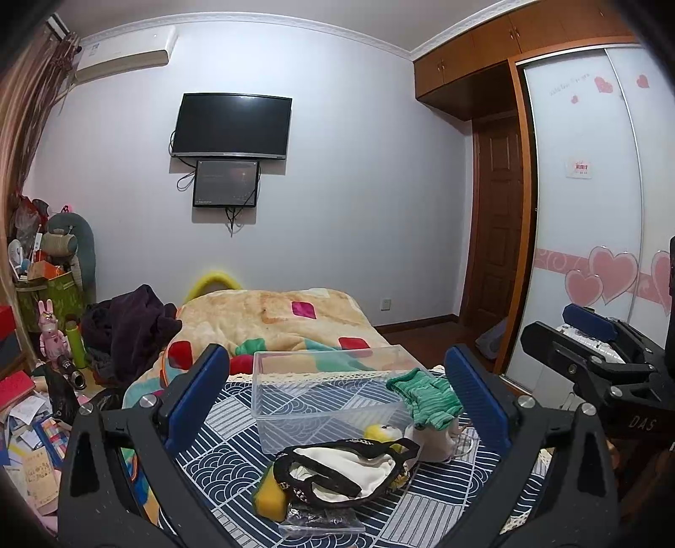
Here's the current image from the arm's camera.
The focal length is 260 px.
quick q: the peach patchwork blanket at (278, 320) under 2 m from the cam?
Yes

Looking at this photo, is the yellow plush at (379, 432) farther from the camera than pixel (360, 327)?
No

Tell me: pixel (233, 192) or the blue patterned cloth at (236, 447), which is nearer the camera?
blue patterned cloth at (236, 447)

Report the depth value at pixel (259, 60). Give it in m.
1.300

Report the point-to-point distance between the peach patchwork blanket at (278, 320) and the yellow plush at (379, 432). Give it in m.
0.608

Please tell me the depth of pixel (419, 425) as seen from the camera. Give it in m.
0.228

